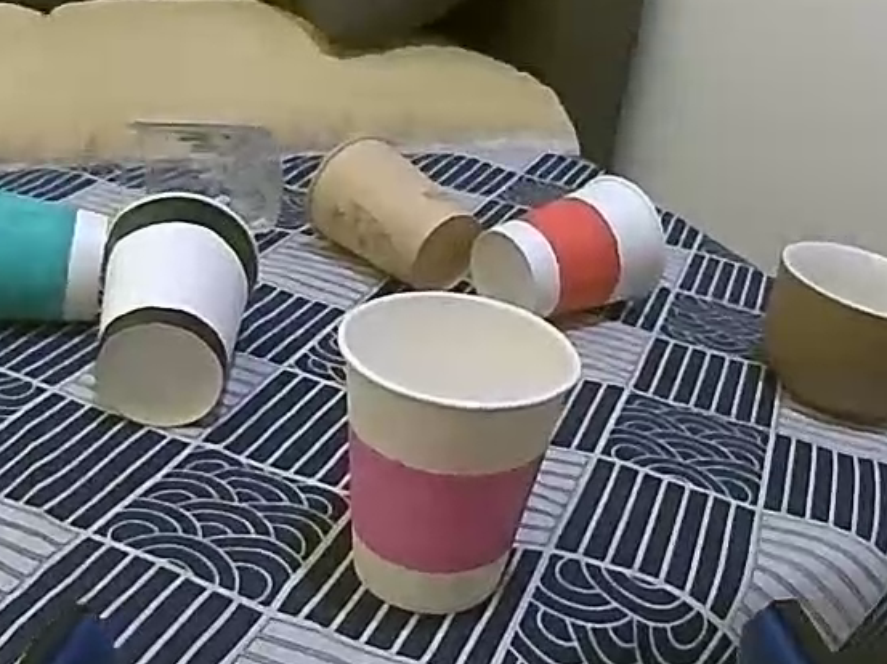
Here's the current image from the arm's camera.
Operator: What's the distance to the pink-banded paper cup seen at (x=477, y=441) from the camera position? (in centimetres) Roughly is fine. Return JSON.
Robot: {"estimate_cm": 29}
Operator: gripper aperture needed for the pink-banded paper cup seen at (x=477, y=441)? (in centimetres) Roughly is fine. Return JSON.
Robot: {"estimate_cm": 6}
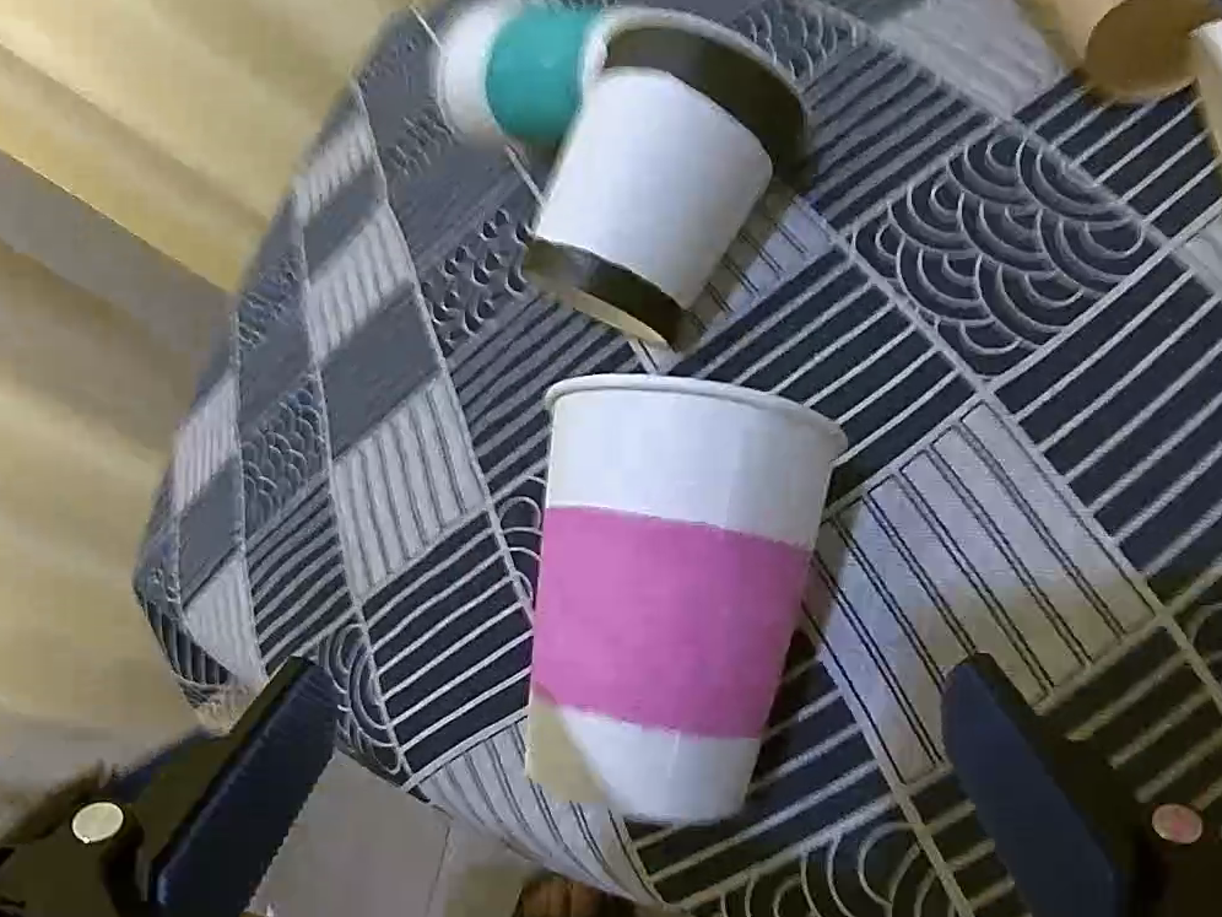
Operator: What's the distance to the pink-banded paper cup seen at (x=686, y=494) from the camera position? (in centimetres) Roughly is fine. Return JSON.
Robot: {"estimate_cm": 15}
